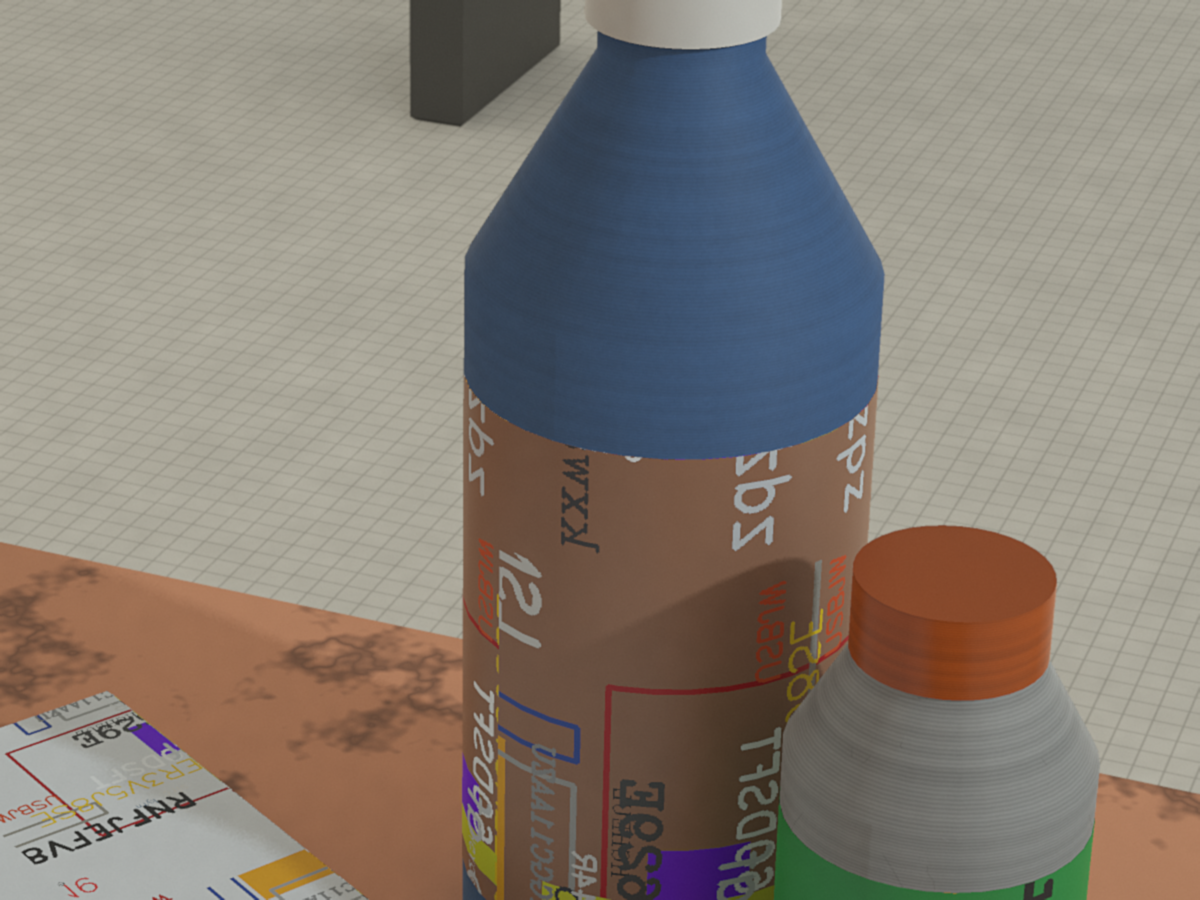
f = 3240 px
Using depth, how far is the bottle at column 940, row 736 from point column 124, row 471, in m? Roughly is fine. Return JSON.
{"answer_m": 1.9}
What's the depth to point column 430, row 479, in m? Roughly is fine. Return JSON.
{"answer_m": 2.3}
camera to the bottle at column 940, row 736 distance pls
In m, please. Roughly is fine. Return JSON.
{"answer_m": 0.5}
